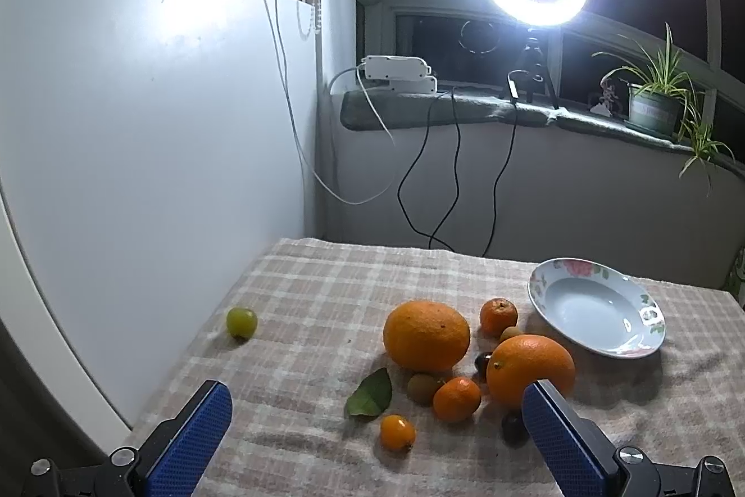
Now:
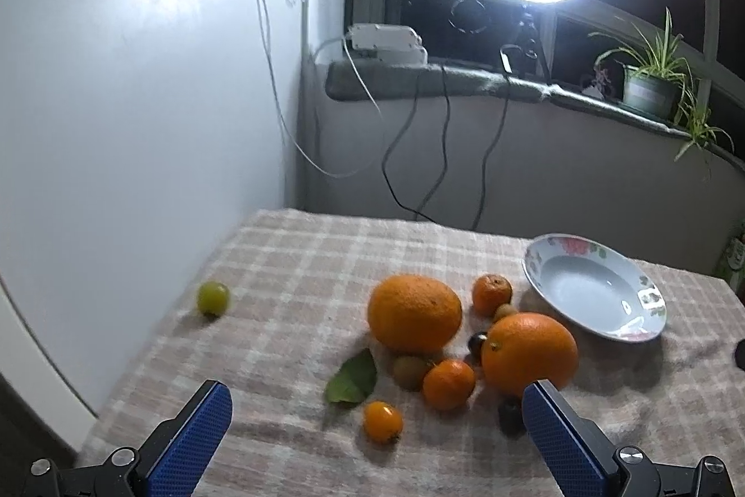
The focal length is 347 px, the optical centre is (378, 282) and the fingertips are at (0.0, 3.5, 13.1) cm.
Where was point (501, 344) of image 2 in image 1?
[503, 363]
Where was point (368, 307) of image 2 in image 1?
[384, 330]
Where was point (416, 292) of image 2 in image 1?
[427, 317]
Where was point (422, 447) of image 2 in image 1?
[432, 455]
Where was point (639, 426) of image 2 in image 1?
[635, 436]
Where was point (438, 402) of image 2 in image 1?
[447, 416]
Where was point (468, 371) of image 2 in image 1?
[474, 387]
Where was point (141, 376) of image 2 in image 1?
[174, 393]
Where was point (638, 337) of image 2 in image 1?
[637, 353]
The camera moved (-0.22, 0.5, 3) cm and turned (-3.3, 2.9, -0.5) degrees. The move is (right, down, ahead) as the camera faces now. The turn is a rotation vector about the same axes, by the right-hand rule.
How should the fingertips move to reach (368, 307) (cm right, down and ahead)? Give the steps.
Match in image 1: (384, 330)
Lens distortion: small
With the camera's turn undone = (384, 330) rotated by (3.3, -2.9, 0.5) degrees = (366, 310)
Shift in y = 310 − 307 = 3 px, too small to triangulate
Depth by eye ≈ 26.8 cm
Right of the camera = (x − centre x) × depth / focal length = (368 − 378) × 26.8 / 347 = -0.8 cm
Down from the camera = (y − centre y) × depth / focal length = (307 − 282) × 26.8 / 347 = 1.9 cm
From the fingertips = (right, down, depth) − fingertips = (-0.8, 1.9, 26.8) − (0.0, 3.5, 13.1) = (-0.8, -1.6, 13.7) cm
Between the fingers? no
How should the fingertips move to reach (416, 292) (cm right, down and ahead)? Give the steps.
Match in image 1: (427, 317)
Lens distortion: small
With the camera's turn undone = (427, 317) rotated by (3.3, -2.9, 0.5) degrees = (409, 297)
Shift in x = 409 − 416 = -7 px, too small to triangulate
Depth by eye ≈ 25.3 cm
Right of the camera = (x − centre x) × depth / focal length = (416 − 378) × 25.3 / 347 = 2.8 cm
Down from the camera = (y − centre y) × depth / focal length = (292 − 282) × 25.3 / 347 = 0.7 cm
From the fingertips = (right, down, depth) − fingertips = (2.8, 0.7, 25.3) − (0.0, 3.5, 13.1) = (2.8, -2.8, 12.2) cm
Between the fingers? no
